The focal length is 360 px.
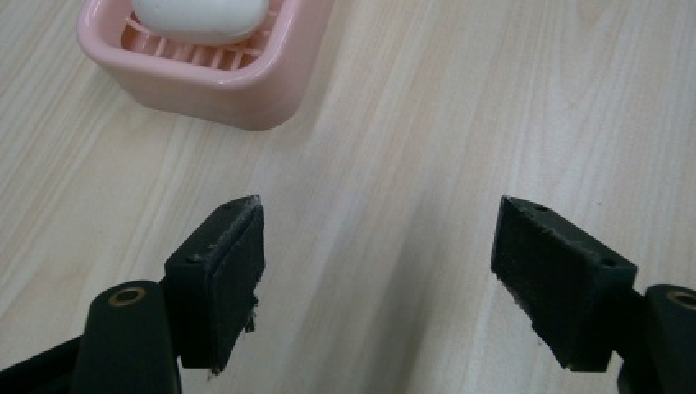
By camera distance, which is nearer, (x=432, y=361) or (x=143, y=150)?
(x=432, y=361)

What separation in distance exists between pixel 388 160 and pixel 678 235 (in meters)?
0.119

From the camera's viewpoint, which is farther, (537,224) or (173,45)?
(173,45)

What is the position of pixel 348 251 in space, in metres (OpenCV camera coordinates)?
(0.000, 0.022, 0.144)

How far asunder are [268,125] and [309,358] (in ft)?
0.317

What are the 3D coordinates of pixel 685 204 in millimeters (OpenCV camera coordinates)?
(136, 3, 143)

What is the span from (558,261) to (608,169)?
99 mm

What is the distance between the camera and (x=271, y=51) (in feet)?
0.420

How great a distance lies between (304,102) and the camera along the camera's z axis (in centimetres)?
16.0

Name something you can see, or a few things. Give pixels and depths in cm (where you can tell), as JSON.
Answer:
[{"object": "dish", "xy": [214, 61]}, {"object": "soap", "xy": [202, 18], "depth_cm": 12.6}]

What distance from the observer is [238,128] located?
6.22 inches

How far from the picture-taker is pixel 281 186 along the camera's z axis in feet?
0.496

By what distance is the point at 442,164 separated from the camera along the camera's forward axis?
15.0cm

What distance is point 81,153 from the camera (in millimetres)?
159

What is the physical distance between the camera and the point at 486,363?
13.2cm

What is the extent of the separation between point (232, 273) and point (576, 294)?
7.1 centimetres

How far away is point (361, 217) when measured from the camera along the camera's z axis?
5.78 inches

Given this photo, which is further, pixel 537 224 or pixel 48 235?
pixel 48 235
